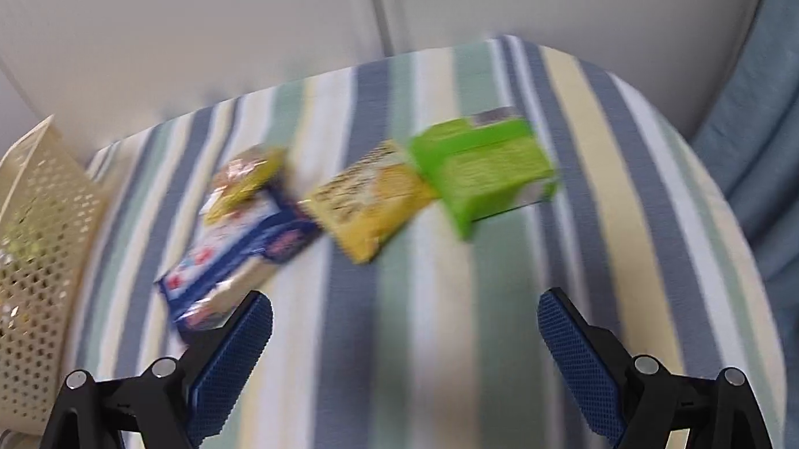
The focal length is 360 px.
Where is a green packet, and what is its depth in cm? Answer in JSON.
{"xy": [484, 164], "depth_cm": 18.3}
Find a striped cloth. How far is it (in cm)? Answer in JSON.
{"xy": [407, 420], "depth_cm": 14.1}
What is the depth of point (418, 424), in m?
0.138
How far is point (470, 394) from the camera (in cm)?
14.3
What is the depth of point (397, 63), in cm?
27.4
